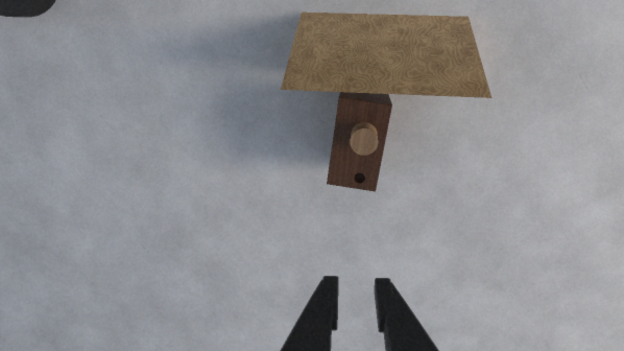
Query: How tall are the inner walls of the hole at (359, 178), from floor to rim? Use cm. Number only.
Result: 0.9
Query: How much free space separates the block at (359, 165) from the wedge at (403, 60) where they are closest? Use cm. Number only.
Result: 1.0
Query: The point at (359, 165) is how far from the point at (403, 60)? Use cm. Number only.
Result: 9.2
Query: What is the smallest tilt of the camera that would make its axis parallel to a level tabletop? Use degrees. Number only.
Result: 67
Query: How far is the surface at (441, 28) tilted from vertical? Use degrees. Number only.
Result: 29
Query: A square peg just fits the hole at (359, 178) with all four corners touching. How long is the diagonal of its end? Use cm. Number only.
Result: 1.0
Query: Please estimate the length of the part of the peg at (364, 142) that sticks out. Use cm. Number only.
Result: 2.0
